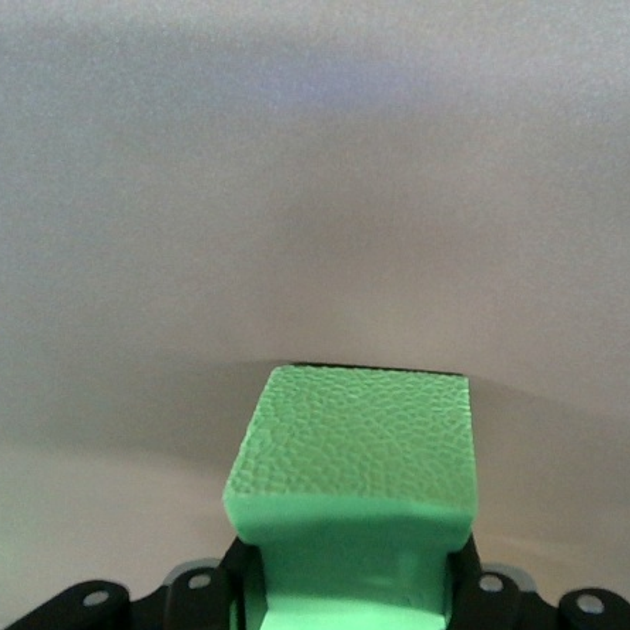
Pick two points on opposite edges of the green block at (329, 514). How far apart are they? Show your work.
Physical size ≈ 5.7 cm
Edges: (226, 506), (470, 525)
Size in the image = sqrt((470 - 226)^2 + (525 - 506)^2) = 245 px
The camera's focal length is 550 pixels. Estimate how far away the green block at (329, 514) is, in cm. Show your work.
Distance from the camera = focal length * physical size / size in the image = 550 * 5.7 / 245 = 12.8 cm
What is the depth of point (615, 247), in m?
0.150
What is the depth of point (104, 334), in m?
0.181
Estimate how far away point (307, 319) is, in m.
0.170
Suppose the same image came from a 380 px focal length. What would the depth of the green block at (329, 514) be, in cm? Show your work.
Distance from the camera = focal length * physical size / size in the image = 380 * 5.7 / 245 = 8.8 cm
